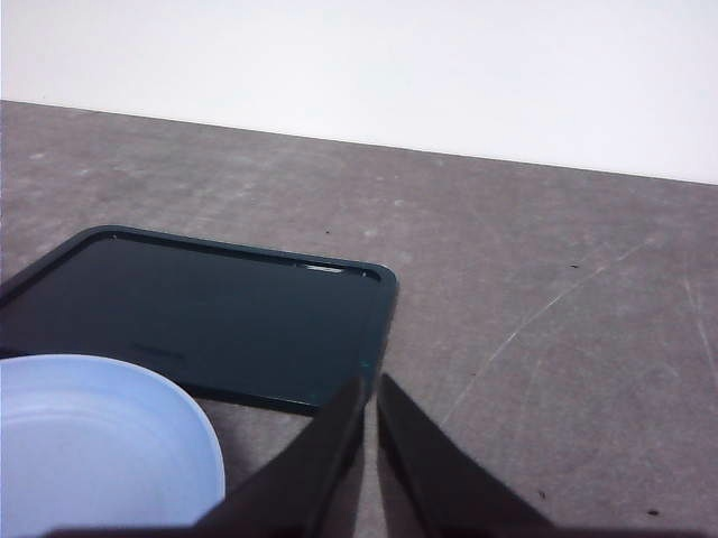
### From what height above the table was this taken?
around 21.9 centimeters

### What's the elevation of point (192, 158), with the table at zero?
around 0.0 centimeters

